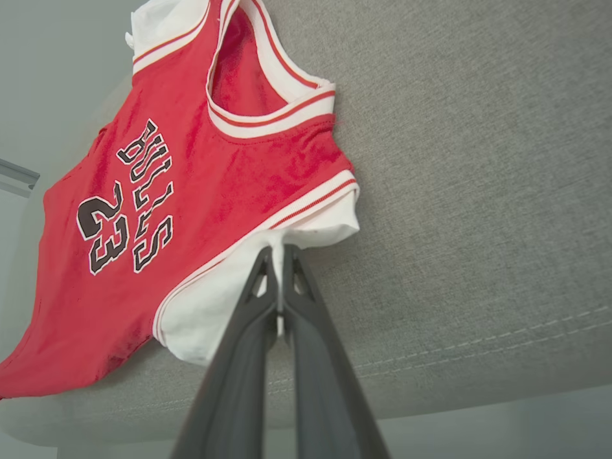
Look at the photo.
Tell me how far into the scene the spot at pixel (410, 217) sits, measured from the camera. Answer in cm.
about 17.7 centimetres
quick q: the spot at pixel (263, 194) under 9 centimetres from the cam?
nope
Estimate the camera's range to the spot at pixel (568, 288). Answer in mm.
about 147 millimetres
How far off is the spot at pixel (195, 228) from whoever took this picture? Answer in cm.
about 23.8 centimetres
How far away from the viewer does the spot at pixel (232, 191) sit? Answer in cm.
about 22.7 centimetres
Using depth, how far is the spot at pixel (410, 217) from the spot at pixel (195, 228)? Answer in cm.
about 15.3 centimetres
